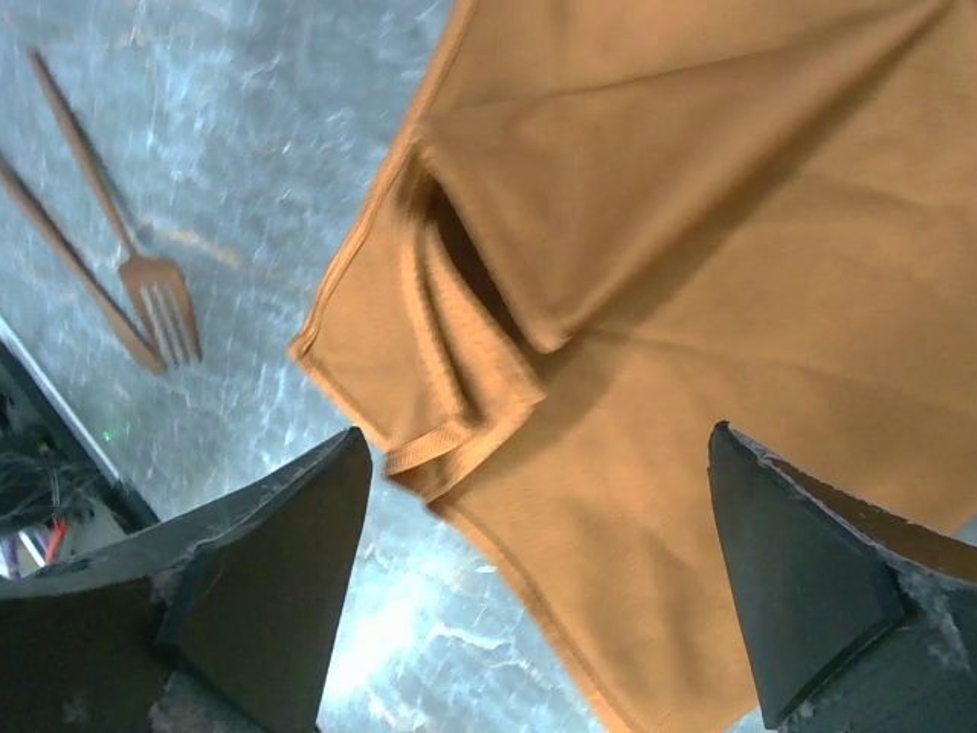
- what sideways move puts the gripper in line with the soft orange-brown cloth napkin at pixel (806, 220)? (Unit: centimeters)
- 8.3 centimeters to the right
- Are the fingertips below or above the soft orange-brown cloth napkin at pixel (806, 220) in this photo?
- below
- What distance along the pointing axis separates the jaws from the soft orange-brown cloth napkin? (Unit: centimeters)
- 8.3 centimeters
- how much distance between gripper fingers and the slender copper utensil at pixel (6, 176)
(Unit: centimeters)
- 44.3 centimeters
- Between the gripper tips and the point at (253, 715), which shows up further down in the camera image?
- the point at (253, 715)
